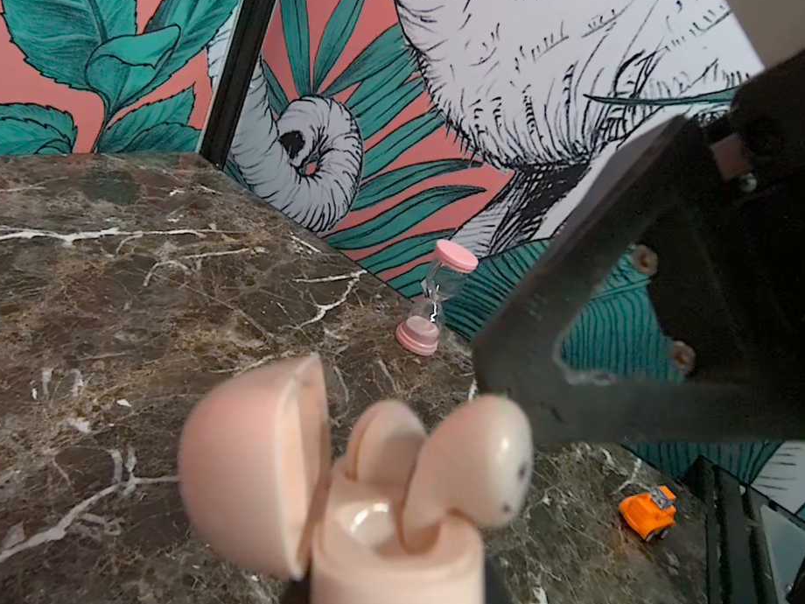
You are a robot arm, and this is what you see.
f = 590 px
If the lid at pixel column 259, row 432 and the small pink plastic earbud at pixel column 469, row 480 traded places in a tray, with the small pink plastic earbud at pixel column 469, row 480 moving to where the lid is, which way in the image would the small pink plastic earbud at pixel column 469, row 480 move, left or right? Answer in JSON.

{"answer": "left"}

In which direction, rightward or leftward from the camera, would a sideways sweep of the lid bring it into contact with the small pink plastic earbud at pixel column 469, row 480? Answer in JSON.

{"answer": "rightward"}

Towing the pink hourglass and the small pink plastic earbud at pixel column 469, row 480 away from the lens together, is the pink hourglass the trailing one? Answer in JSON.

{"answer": "no"}

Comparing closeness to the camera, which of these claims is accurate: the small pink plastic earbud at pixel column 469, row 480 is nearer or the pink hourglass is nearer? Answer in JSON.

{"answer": "the small pink plastic earbud is nearer"}

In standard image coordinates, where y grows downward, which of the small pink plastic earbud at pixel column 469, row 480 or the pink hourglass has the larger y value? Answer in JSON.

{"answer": "the small pink plastic earbud"}

